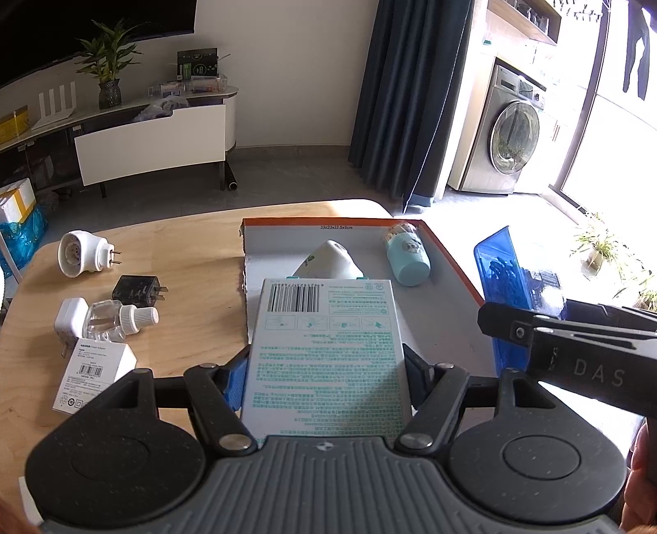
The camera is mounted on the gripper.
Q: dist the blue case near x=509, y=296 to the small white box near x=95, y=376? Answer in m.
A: approx 0.289 m
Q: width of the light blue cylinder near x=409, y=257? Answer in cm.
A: Something like 4.2 cm.
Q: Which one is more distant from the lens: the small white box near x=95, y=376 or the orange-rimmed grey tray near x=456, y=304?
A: The farther one is the orange-rimmed grey tray.
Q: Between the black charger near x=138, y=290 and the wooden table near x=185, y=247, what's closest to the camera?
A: The black charger is closer.
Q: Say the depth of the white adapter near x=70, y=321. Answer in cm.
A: That's 19.8 cm.
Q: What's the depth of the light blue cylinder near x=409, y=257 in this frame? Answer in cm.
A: Close to 31.9 cm.
